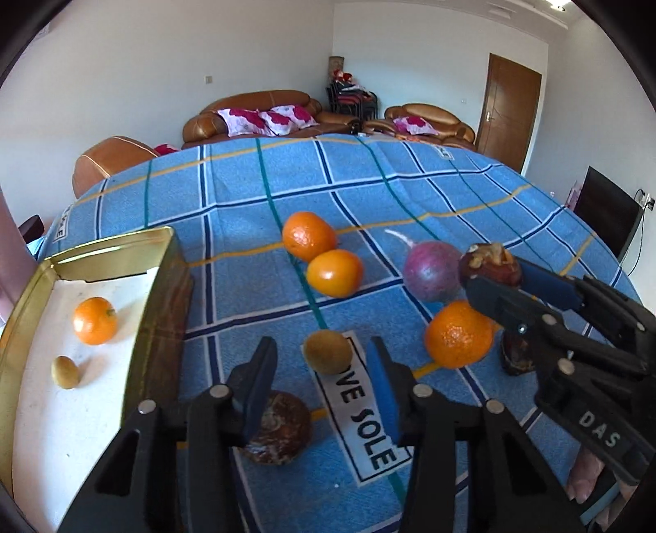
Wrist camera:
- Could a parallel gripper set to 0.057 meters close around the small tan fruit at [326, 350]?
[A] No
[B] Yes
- B
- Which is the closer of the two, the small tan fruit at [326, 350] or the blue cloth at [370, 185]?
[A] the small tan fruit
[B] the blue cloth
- A
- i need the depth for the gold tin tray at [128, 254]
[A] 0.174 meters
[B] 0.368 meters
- A
